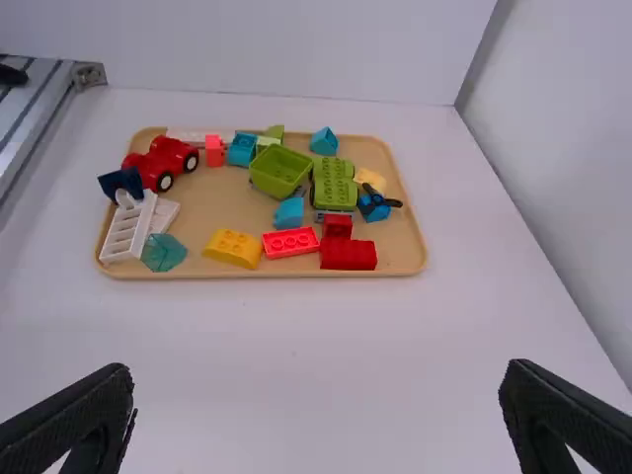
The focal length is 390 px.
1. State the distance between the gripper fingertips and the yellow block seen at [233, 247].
34.4 cm
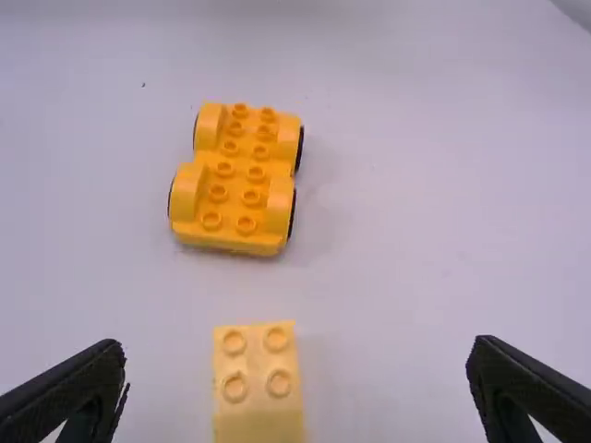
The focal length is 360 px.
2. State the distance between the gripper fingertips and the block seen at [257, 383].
4.5 cm
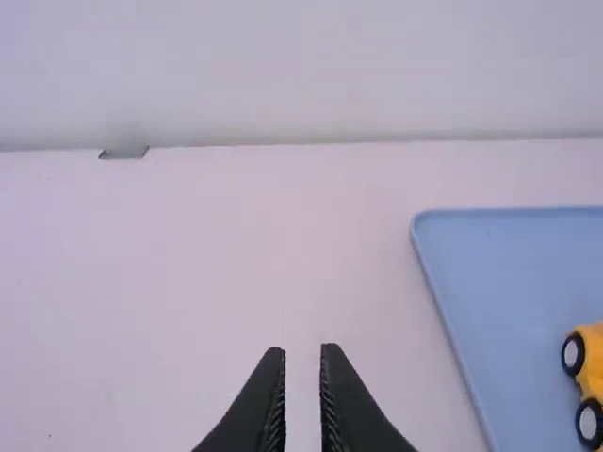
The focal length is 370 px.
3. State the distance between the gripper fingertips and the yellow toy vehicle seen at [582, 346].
24.8 cm
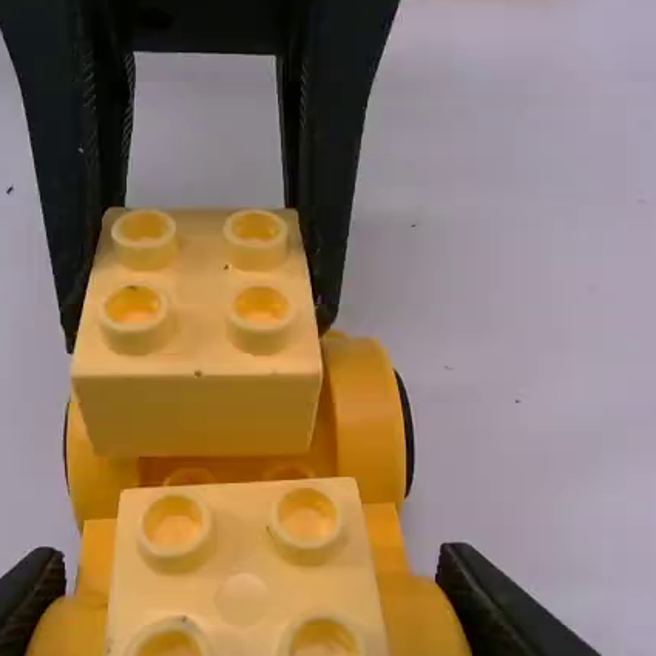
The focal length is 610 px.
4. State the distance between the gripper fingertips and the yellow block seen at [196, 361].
3.9 cm
